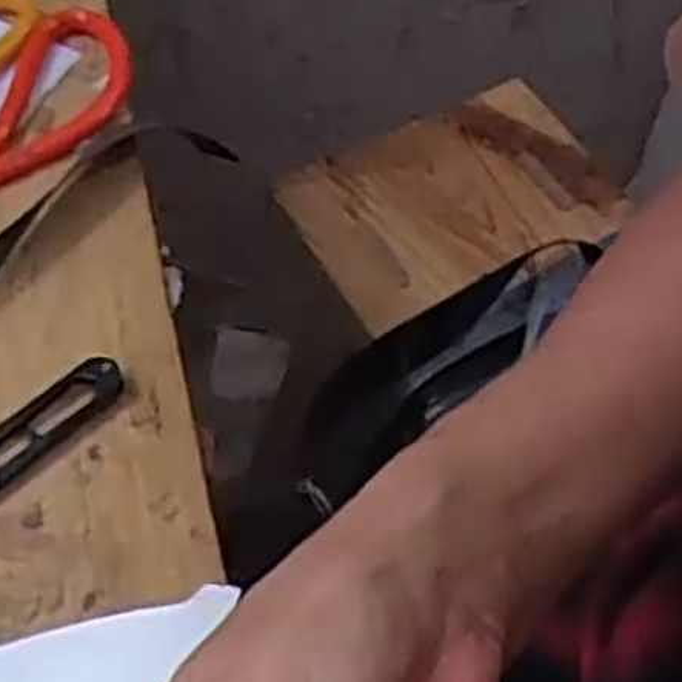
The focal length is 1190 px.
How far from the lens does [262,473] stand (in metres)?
0.87

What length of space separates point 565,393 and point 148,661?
0.16 m

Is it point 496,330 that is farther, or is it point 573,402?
point 496,330

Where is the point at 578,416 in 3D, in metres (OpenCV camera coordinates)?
(0.063, 0.020, 0.320)

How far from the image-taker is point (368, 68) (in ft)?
3.45

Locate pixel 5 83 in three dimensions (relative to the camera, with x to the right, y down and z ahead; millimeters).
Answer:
(-153, -118, 535)

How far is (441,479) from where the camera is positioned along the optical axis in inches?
11.53

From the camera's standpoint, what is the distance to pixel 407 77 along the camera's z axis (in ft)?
3.48

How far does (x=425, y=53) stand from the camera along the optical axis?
105.2 cm

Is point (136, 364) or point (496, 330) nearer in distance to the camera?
point (136, 364)

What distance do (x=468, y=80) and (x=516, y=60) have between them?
0.148 ft

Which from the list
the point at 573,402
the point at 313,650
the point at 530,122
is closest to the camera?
the point at 313,650

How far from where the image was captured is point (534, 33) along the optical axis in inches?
41.71

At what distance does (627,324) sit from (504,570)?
0.10 m

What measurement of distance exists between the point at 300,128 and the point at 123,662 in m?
0.77

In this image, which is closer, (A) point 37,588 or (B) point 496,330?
(A) point 37,588

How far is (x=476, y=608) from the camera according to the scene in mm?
283

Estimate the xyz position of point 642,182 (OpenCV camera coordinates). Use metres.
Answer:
(0.300, -0.158, 1.218)

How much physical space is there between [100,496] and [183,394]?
0.170 ft

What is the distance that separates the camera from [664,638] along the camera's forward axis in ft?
1.38

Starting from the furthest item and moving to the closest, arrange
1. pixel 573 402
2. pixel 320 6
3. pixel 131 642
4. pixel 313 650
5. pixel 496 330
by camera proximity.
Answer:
pixel 320 6 → pixel 496 330 → pixel 131 642 → pixel 573 402 → pixel 313 650

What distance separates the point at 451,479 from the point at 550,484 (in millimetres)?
28

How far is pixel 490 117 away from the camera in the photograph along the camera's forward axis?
800 mm
